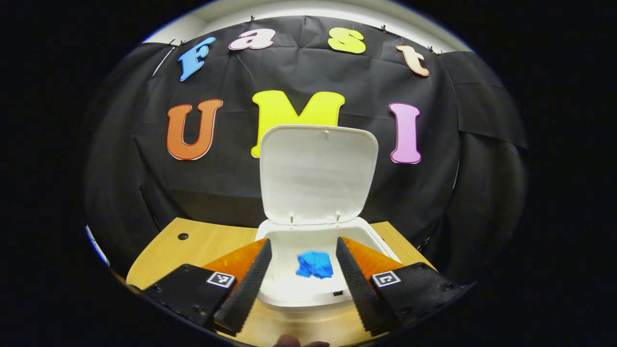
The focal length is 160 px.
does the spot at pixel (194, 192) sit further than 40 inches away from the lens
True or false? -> false
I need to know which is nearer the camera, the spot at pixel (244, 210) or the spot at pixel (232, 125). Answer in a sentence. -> It looks like the spot at pixel (232, 125) is nearer.
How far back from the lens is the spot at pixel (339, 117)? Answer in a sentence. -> The camera is 22.0 inches from the spot at pixel (339, 117).
